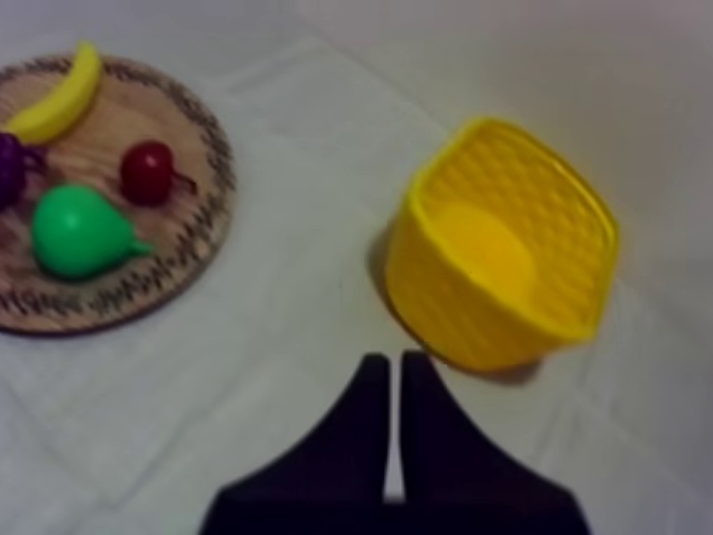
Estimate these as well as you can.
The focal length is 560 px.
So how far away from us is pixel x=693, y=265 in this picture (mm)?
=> Depth: 573 millimetres.
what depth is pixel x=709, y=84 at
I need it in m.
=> Depth: 0.467 metres.
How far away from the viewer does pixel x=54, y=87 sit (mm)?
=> Estimated at 463 millimetres.
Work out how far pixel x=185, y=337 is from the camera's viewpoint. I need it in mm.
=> Maybe 387 millimetres.
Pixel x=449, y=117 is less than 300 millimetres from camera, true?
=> no
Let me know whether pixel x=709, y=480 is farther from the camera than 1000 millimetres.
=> no
